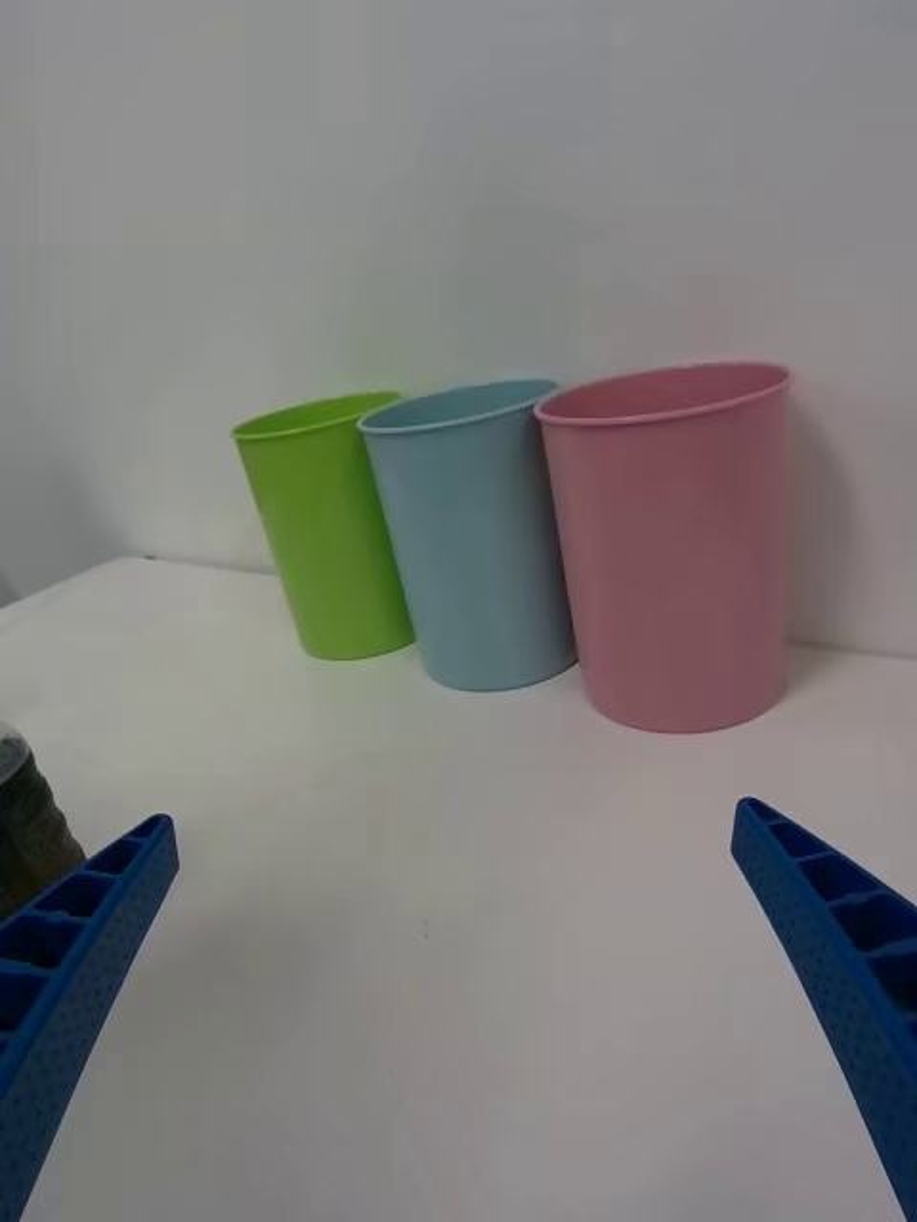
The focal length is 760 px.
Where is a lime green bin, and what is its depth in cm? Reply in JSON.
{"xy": [325, 526], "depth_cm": 64.3}
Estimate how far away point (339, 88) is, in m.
0.62
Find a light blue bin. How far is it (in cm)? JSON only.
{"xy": [480, 537], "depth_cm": 54.5}
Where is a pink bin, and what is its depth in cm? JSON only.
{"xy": [677, 545], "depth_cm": 45.3}
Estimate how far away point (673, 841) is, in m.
0.42
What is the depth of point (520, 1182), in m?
0.28
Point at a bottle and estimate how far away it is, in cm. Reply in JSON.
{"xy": [29, 821], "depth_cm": 40.6}
